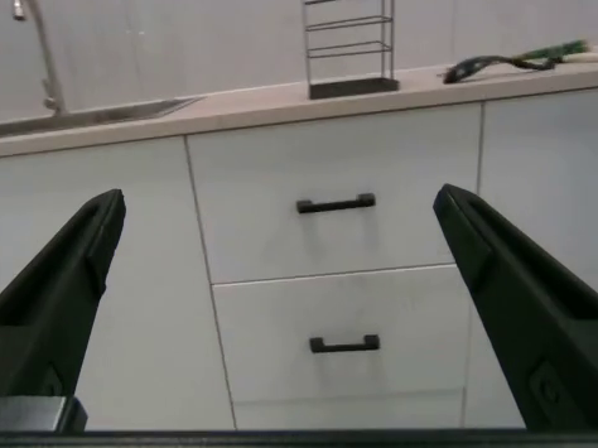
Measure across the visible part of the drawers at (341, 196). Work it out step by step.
Actual span ≈ 20.7 cm
Edges: (334, 121), (349, 271)
Apparent span = √((349 - 334)² + (271 - 121)²) = 151 px
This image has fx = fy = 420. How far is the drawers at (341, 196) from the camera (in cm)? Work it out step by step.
Depth = focal length × actual span / apparent span = 420 × 20.7 / 151 = 57.6 cm
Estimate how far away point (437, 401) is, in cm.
65.7
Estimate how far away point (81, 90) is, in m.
1.094
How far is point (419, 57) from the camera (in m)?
1.061
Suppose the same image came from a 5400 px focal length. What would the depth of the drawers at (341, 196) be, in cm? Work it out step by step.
Depth = focal length × actual span / apparent span = 5400 × 20.7 / 151 = 740.3 cm
